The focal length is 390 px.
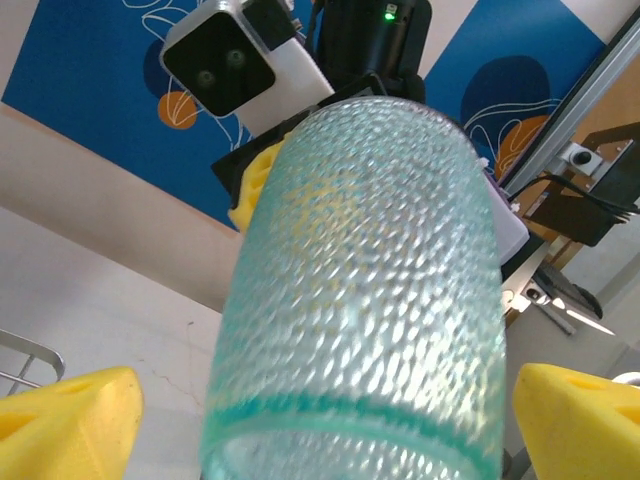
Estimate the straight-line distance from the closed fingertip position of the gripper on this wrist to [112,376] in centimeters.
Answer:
4.8

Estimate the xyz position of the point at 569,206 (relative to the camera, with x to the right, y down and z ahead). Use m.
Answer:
(0.424, -0.056, 0.664)

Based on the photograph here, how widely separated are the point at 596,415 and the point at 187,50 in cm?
19.0

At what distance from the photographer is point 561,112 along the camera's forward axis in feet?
2.191

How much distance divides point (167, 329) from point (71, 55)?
0.439 m

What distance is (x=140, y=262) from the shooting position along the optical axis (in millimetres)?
718

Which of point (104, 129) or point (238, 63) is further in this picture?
point (104, 129)

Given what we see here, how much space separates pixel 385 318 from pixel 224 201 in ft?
2.155

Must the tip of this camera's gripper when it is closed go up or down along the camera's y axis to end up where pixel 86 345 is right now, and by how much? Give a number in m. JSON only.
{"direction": "down", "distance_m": 0.096}

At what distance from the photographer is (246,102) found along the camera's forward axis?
19.3 centimetres

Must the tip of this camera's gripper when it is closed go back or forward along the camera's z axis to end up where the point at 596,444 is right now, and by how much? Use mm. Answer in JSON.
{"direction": "back", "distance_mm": 27}

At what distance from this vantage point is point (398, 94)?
275 millimetres

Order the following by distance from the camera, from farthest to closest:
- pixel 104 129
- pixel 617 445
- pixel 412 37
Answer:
pixel 104 129, pixel 412 37, pixel 617 445

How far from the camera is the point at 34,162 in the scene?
634mm

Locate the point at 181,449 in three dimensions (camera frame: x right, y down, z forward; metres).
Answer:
(-0.157, 0.237, 0.439)

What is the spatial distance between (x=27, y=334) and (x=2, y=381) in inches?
2.74

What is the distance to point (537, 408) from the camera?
0.085m

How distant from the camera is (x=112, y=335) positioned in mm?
517

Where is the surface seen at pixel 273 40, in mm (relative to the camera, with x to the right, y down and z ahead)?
(-21, -89, 176)

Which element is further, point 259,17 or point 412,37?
point 412,37

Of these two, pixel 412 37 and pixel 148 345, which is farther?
pixel 148 345

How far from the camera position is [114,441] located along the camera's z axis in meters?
0.083

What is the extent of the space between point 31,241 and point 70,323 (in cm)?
17.1

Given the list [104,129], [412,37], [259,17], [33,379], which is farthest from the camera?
[104,129]

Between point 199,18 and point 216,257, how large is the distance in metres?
0.594

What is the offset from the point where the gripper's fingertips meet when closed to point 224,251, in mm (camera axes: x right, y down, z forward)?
(-180, -13, 637)

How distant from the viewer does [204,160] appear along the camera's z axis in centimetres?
66.7
